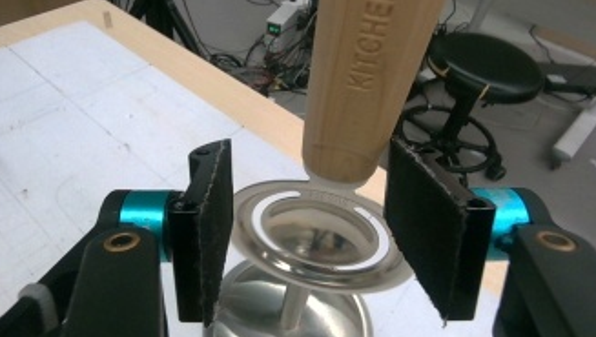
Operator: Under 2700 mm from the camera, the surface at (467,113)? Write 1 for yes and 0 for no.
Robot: 1
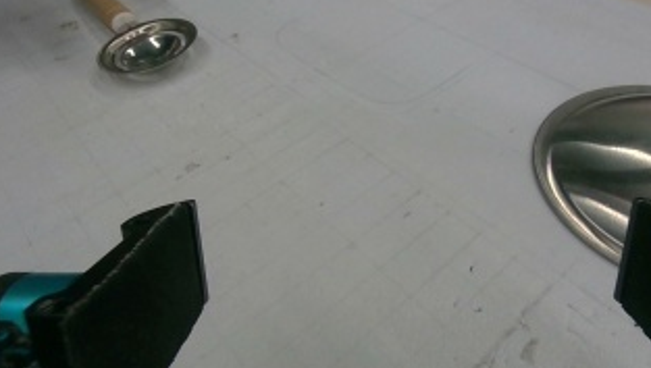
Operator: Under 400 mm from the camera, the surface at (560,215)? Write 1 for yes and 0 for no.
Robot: 1
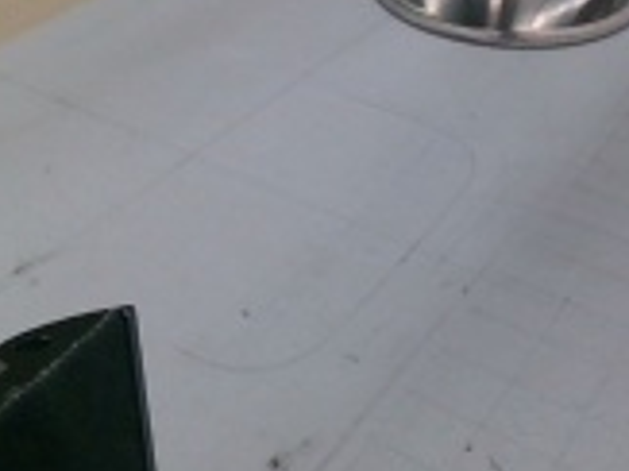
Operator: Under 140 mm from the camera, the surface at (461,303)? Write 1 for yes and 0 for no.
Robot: 0
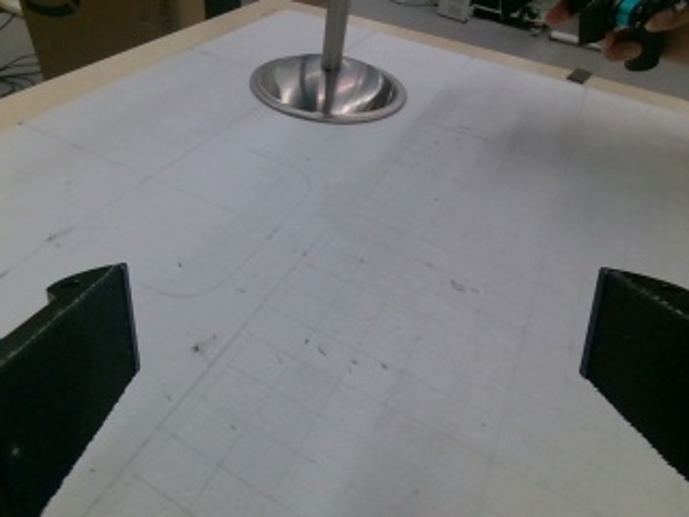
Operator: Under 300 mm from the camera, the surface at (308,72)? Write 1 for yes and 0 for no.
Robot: 0
